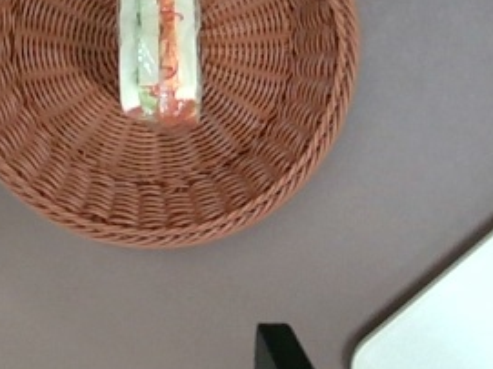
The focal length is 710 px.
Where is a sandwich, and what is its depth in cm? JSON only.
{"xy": [159, 22], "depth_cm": 45.8}
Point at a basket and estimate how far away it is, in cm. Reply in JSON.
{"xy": [48, 151], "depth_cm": 56.1}
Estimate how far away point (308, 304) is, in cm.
60.6
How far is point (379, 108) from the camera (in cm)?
56.4
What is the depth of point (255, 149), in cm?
55.5
